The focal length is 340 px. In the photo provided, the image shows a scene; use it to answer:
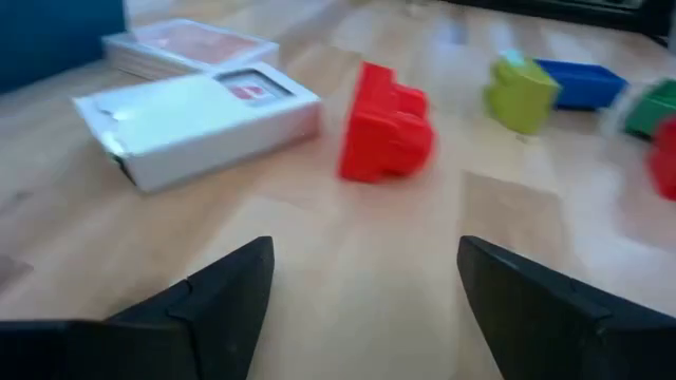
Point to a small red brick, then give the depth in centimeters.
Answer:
(386, 126), 13.9 centimeters

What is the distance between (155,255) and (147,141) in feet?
0.153

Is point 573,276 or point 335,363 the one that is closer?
point 335,363

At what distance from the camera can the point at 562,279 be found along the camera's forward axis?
0.246 ft

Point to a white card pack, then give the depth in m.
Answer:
(202, 117), 0.150 m

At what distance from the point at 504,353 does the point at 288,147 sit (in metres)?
0.129

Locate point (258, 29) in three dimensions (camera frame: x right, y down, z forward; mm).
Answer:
(-78, -156, 323)

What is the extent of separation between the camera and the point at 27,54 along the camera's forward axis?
19.2 centimetres

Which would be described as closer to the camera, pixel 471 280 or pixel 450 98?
pixel 471 280

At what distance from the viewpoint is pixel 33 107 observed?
0.592ft

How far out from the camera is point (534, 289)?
0.236 ft

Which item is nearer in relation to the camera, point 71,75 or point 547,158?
point 547,158

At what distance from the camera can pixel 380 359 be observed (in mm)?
96

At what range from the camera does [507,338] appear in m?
0.082

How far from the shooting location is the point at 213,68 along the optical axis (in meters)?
0.195

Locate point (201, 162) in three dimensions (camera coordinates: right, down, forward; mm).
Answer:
(-60, -13, 146)

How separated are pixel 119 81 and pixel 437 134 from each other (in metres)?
0.198

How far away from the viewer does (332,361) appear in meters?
0.095

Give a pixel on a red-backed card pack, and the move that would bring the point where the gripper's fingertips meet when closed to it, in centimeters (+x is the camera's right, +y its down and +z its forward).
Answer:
(191,48), offset (-10.5, -11.1, 10.6)

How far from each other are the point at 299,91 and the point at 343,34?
188 mm
